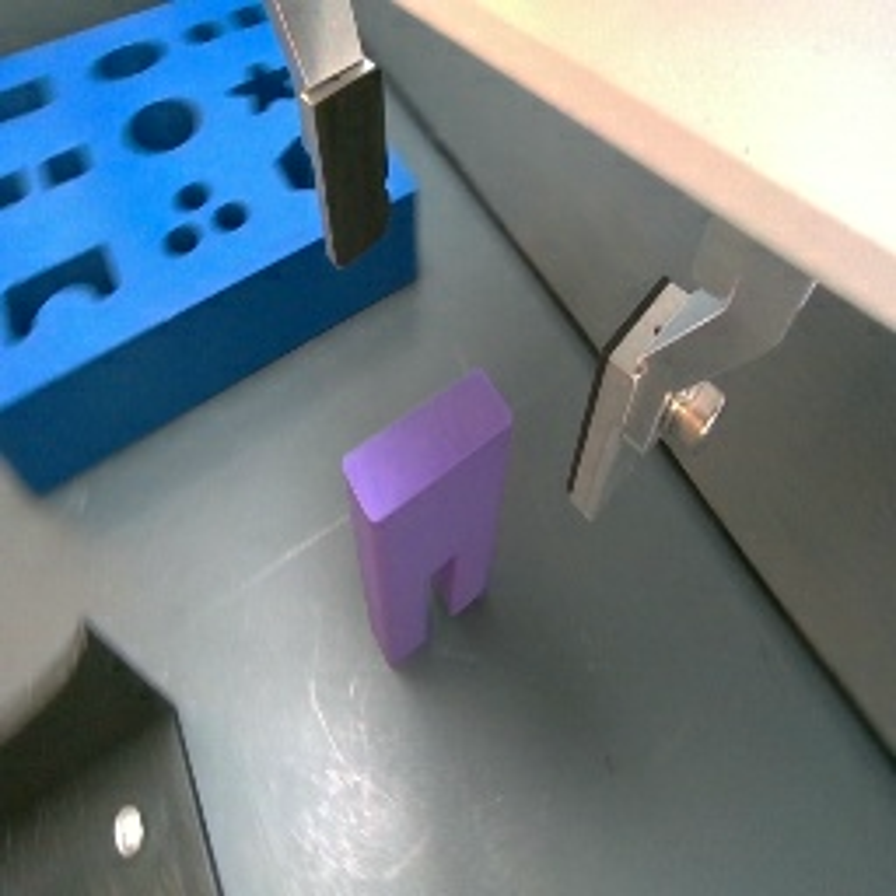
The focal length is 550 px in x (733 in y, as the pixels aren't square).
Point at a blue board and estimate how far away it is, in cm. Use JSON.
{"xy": [162, 239], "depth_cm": 28.0}
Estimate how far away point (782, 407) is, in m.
0.247
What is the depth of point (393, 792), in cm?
21.8
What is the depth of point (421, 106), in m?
0.404
